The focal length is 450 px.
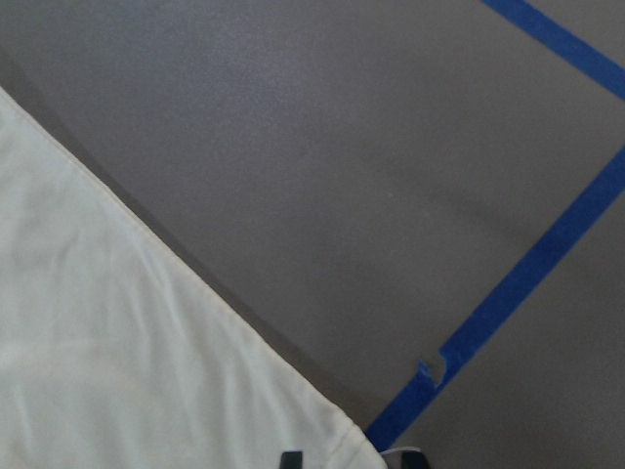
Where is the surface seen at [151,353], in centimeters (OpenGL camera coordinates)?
(-6.6, -4.9, -18.3)

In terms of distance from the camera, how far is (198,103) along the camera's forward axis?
0.197 meters

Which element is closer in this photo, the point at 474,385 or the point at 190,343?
the point at 474,385

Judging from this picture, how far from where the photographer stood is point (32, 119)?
0.689 feet

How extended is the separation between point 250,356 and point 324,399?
0.033m

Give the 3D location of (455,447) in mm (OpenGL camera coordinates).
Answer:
(50, -76, -159)

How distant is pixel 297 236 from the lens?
0.592ft

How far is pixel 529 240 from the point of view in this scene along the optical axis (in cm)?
16.5

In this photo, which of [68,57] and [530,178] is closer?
[530,178]

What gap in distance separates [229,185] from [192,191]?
17mm

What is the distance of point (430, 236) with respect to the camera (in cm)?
17.2

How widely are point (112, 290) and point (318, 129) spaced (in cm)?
11.0

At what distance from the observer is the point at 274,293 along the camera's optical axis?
0.179m

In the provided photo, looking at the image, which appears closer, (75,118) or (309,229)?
(309,229)

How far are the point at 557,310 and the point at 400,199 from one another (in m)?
0.068

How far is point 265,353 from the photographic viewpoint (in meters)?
0.176

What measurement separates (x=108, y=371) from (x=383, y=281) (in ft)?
0.387

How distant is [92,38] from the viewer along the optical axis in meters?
0.211

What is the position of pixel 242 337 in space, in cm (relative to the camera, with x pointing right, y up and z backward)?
(-2.8, -4.1, -17.8)

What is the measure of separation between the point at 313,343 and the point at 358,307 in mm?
22

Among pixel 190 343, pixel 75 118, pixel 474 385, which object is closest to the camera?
pixel 474 385

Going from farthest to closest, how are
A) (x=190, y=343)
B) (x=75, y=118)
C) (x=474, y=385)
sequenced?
1. (x=75, y=118)
2. (x=190, y=343)
3. (x=474, y=385)

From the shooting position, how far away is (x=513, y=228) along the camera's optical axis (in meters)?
0.167
